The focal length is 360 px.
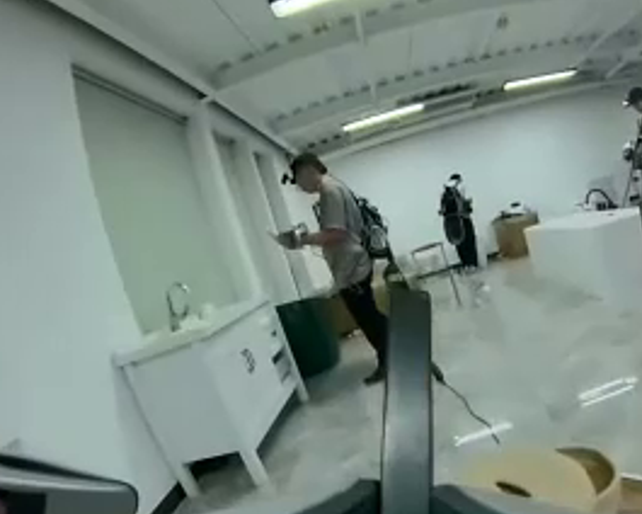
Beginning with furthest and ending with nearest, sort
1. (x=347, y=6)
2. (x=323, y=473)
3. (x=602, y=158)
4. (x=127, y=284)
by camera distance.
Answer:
(x=602, y=158)
(x=347, y=6)
(x=127, y=284)
(x=323, y=473)

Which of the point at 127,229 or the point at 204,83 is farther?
the point at 204,83

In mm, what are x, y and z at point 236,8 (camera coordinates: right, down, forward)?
(-727, -1959, 2708)

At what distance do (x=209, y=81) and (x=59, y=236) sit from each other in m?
2.458

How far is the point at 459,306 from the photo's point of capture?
3701 mm

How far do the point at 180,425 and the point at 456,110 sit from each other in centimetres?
541.9

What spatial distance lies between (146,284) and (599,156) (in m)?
6.296

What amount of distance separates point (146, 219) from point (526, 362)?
8.779 ft

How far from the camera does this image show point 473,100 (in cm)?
515.7

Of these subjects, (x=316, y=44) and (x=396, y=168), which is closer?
(x=316, y=44)

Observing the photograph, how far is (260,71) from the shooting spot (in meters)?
3.486

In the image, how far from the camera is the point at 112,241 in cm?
215.1

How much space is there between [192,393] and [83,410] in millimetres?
490

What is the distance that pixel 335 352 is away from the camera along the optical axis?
121.19 inches

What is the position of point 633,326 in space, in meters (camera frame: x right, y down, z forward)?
(1.878, 0.384, 1.692)

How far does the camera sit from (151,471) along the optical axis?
160.9cm

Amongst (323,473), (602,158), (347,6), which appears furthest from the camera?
(602,158)

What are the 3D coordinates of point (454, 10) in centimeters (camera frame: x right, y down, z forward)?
(116.4, -239.9, 306.6)

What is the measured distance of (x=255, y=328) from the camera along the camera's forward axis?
219.3 cm

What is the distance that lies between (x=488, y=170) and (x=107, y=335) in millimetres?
5261

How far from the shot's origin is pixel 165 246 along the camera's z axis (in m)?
2.688

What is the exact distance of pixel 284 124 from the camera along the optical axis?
5.227 m

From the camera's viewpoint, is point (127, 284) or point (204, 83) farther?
point (204, 83)
